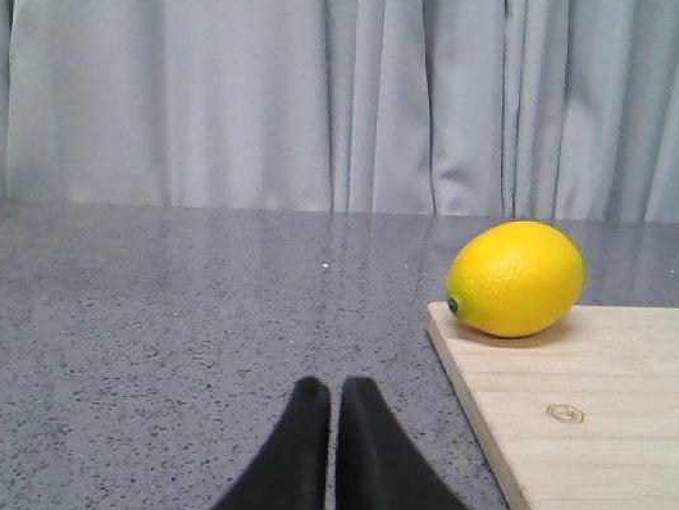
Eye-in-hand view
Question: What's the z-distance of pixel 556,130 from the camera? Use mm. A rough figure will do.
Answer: Approximately 736 mm.

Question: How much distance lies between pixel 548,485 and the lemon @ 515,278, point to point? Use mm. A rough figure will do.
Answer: Approximately 129 mm.

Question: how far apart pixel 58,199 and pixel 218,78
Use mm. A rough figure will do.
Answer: Approximately 228 mm.

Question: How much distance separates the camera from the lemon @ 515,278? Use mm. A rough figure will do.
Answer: Approximately 352 mm.

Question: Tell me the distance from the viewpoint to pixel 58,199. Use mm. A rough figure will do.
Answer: Approximately 721 mm.

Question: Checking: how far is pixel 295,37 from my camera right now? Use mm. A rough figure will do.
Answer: Approximately 676 mm.

